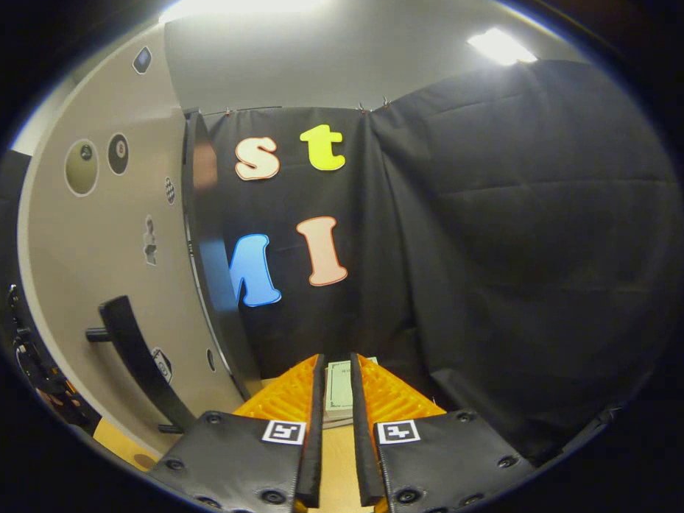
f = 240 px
1. Answer this for the image: the point at <497, 199> closer to the camera than the point at <384, 251>? Yes or no?
yes
2. Estimate the depth separation of the point at <314, 165> relative to the point at <224, 136>. In centimeters, please. No need to be exact. Write numbers in words.
twenty centimetres
3. If you stretched a string from the point at <314, 165> straight to the point at <384, 251>, how long would it be? In centimeters, please. No need to be exact. Write numbers in words.
fifty-three centimetres
4. depth from camera for the point at <492, 404>
In centimeters, please. No need to be exact. Write numbers in words.
fifty-nine centimetres
